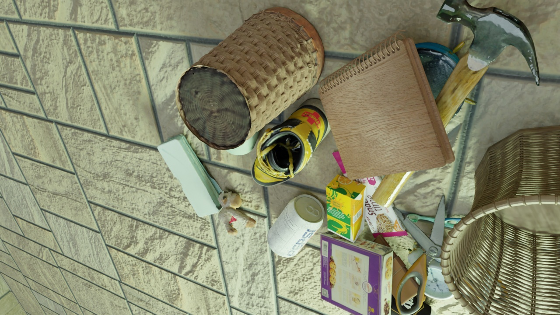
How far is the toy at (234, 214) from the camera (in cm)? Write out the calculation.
Endpoints: (223, 191), (246, 227)
Actual size ≈ 9.6 cm
Apparent size = √((246 − 223)² + (227 − 191)²) = 43 px
Focal length ≈ 400 px
Depth = focal length × actual size / apparent size = 400 × 9.6 / 43 = 89.3 cm
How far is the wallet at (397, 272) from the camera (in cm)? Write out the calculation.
Endpoints: (374, 236), (415, 295)
Actual size ≈ 13.6 cm
Apparent size = √((415 − 374)² + (295 − 236)²) = 72 px
Depth = focal length × actual size / apparent size = 400 × 13.6 / 72 = 75.6 cm
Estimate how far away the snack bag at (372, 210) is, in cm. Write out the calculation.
Endpoints: (335, 150), (377, 235)
Actual size ≈ 17.1 cm
Apparent size = √((377 − 335)² + (235 − 150)²) = 95 px
Depth = focal length × actual size / apparent size = 400 × 17.1 / 95 = 72.0 cm
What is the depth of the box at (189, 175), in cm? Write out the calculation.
Endpoints: (170, 138), (215, 213)
Actual size ≈ 20.0 cm
Apparent size = √((215 − 170)² + (213 − 138)²) = 87 px
Depth = focal length × actual size / apparent size = 400 × 20.0 / 87 = 92.0 cm
